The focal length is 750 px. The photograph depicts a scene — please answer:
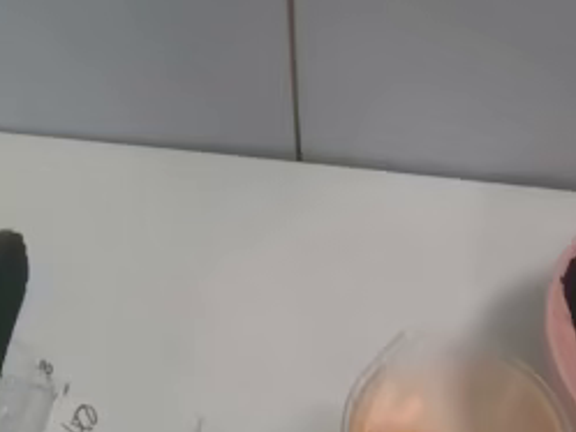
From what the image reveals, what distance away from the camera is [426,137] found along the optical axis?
17.69 inches

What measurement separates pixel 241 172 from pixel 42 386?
0.592 ft

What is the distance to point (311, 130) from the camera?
46.3 cm

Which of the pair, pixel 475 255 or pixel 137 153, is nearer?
pixel 475 255

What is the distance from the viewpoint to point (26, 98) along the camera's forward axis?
482 millimetres

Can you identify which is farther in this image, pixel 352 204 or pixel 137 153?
pixel 137 153

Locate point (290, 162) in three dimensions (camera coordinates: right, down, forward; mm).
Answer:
(0, -32, 481)

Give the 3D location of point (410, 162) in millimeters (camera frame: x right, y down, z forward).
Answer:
(73, -31, 470)

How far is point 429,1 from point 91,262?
0.234 m

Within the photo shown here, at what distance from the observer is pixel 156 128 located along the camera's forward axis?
0.486m

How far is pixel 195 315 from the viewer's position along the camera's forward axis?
1.371 ft

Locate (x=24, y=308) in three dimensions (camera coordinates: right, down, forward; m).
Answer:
(-0.154, 0.054, 0.425)

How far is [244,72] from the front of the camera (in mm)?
435

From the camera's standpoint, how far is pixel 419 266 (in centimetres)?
43.1

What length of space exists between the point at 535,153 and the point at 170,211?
216 millimetres

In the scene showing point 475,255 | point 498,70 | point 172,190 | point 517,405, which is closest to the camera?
point 517,405

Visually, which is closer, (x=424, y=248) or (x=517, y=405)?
(x=517, y=405)

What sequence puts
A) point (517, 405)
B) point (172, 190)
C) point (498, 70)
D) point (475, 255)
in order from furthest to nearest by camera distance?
1. point (172, 190)
2. point (475, 255)
3. point (498, 70)
4. point (517, 405)

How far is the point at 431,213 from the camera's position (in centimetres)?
45.2

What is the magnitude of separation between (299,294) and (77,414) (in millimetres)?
138

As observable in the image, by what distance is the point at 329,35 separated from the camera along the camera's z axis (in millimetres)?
404

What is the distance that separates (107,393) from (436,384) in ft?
0.566

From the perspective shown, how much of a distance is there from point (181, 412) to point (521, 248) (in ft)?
0.694
